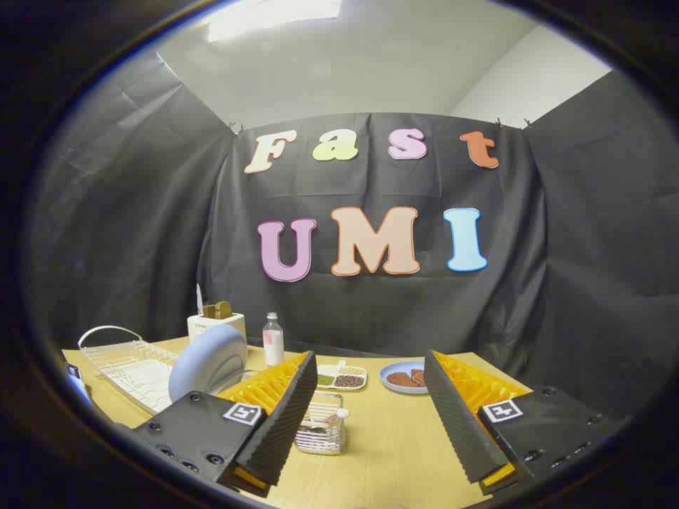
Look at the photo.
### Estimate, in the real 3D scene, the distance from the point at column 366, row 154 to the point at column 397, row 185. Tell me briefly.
Around 10.9 in, point to point.

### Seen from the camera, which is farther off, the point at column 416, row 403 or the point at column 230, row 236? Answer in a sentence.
The point at column 230, row 236 is more distant.

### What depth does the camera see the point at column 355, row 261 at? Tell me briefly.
Roughly 38.9 in.

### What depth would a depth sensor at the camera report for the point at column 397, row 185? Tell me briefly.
40.1 in or so.

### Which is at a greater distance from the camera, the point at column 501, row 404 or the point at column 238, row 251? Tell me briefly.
The point at column 238, row 251.

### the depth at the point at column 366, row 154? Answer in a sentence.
I'd estimate 43.3 in.

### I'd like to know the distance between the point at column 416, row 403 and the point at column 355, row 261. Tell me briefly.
Just about 27.6 in.

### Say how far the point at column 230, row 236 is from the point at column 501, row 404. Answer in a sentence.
The distance is about 50.0 in.

